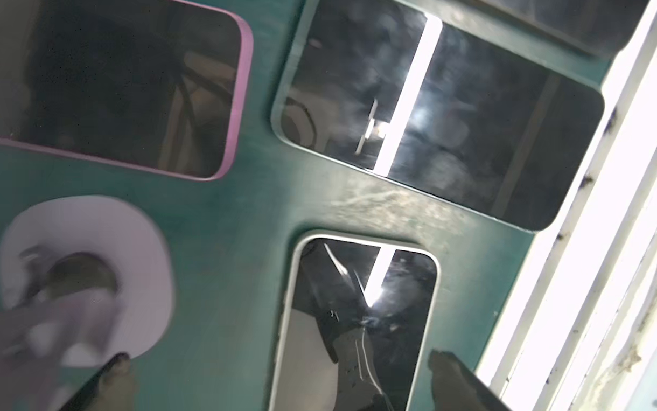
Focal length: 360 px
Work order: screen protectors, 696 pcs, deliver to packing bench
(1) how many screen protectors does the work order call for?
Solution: The work order calls for 696 pcs of screen protectors.
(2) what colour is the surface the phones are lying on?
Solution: Dark green
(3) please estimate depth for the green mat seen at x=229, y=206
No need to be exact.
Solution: ~17 cm
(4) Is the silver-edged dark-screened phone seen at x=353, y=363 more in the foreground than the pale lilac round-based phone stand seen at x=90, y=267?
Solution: no
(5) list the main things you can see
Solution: Phones, a pale round-based stand, a green surface, white ridged strips
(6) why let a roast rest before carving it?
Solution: Resting helps the meat hold on to its juices when it's cut.
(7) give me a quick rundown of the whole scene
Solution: Several phones with dark, reflective screens lie on a flat surface, one of them with a pink edge. A pale stand with a rounded base is at the left, and white ridged strips run along the right side. Dark gripper tips show at the bottom edge.
